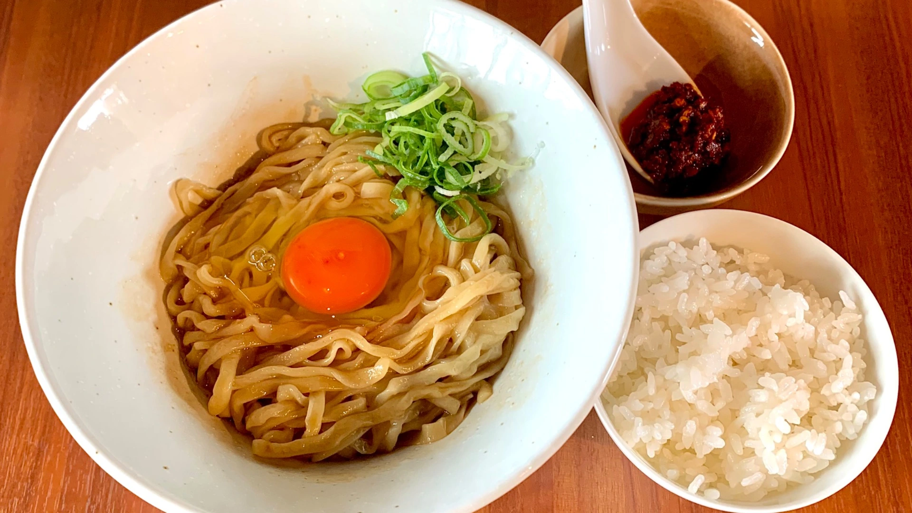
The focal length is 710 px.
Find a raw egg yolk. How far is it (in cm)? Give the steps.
Position in the image: (337, 266)
Edges: (285, 282), (388, 248)
Span in the image = √((388 − 285)² + (282 − 248)²) = 108 px
True span ≈ 4.0 cm
Distance from the camera = focal length × true span ÷ span in the image = 710 × 4.0 ÷ 108 = 26.3 cm
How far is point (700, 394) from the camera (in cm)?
24.4
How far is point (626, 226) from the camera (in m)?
0.205
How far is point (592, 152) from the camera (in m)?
0.217
